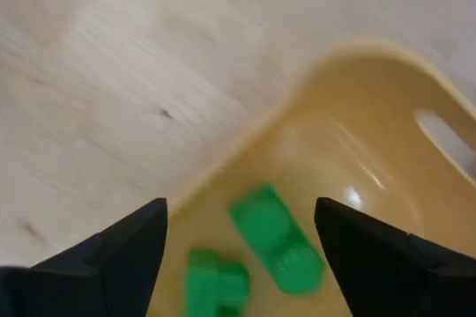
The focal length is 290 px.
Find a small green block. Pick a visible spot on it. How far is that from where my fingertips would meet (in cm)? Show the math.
Where the fingertips would meet: at (241, 209), depth ≈ 10.9 cm
Small green block: at (271, 233), depth ≈ 15.2 cm
Ahead = object depth - fingertip depth = 15.2 - 10.9 = 4.3 cm
Right of the fingertips ≈ 2.0 cm
Down from the fingertips ≈ 2.0 cm
Total distance = √(ahead² + right² + down²) = √(4.3² + 2.0² + 2.0²) = 5.1 cm
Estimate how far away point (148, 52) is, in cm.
19.0
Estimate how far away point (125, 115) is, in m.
0.192
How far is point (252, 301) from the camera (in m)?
0.182
